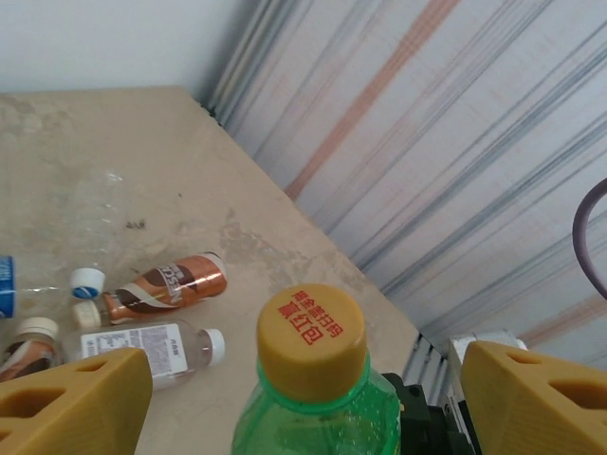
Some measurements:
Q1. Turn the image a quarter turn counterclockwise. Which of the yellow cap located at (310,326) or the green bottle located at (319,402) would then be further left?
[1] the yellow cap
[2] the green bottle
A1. 1

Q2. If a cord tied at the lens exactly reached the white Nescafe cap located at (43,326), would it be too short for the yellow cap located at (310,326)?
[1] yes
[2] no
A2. 2

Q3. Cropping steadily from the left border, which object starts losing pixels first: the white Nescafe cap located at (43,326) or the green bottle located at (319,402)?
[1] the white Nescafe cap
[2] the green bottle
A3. 1

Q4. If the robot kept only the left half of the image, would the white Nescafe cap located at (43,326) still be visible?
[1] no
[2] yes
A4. 2

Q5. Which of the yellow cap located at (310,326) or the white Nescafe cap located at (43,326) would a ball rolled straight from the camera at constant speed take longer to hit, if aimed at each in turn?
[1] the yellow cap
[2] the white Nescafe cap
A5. 2

